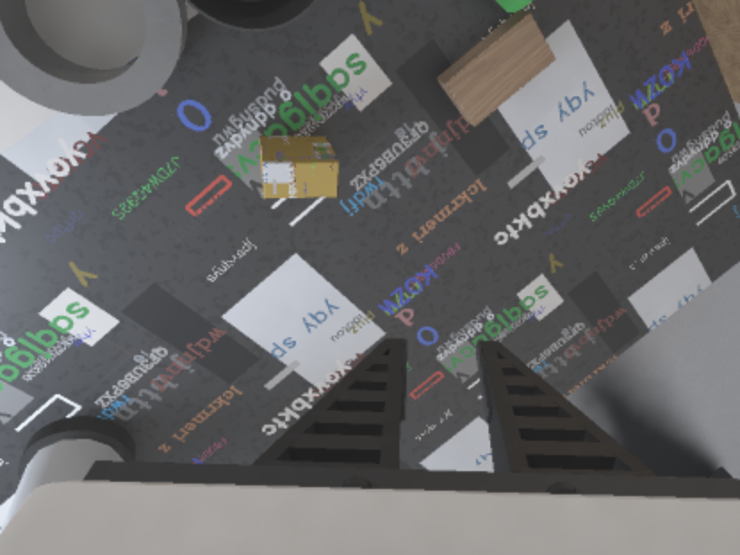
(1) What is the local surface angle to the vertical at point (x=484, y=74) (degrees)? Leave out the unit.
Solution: 90
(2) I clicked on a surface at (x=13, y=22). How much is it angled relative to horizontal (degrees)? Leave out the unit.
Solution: 90
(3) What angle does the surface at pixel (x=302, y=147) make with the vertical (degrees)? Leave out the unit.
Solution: 0
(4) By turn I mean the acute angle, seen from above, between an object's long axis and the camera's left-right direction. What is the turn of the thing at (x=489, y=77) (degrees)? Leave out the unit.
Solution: 39
